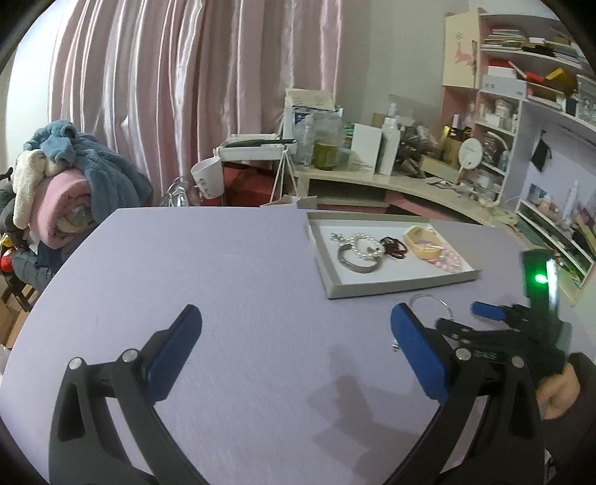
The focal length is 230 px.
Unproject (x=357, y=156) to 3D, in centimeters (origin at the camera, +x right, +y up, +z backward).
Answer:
(23.6, 34.0, -82.9)

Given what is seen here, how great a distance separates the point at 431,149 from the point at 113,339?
1.407 m

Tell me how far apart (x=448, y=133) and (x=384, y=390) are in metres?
1.418

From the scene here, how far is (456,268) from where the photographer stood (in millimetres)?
342

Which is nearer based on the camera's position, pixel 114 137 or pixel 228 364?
pixel 228 364

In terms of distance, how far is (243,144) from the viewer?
2.321 feet

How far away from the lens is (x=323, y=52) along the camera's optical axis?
2.570ft

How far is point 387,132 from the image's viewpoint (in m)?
0.806

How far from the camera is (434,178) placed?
0.928 m

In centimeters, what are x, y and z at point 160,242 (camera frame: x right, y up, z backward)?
(-23.9, 0.3, -35.0)

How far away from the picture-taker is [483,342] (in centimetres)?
14.5

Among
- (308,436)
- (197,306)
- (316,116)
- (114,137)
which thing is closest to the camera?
(308,436)

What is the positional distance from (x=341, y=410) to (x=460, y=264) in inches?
13.63

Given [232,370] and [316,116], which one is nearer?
[232,370]

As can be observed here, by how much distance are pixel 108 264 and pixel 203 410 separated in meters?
0.289

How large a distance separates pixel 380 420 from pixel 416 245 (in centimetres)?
33.3

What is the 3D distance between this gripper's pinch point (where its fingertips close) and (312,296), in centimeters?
16.0

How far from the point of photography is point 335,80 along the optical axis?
837mm

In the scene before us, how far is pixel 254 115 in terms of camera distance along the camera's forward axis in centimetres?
89.6

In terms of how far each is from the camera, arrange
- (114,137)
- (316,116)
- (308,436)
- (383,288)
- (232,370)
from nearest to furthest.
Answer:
(308,436)
(232,370)
(383,288)
(316,116)
(114,137)

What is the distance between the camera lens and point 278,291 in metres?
0.289

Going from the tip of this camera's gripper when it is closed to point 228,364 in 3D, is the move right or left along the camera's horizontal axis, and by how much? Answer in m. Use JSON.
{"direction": "left", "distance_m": 0.067}

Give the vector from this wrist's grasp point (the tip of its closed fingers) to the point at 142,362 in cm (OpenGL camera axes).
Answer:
(-5.7, -0.9, 6.9)

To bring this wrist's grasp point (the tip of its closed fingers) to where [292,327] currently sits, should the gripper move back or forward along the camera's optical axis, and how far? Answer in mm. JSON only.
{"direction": "forward", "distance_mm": 114}

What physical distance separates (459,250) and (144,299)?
1.929 ft

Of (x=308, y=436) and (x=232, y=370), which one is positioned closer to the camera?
(x=308, y=436)

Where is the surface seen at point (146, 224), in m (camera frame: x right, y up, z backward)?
(-0.305, 0.039, -0.392)
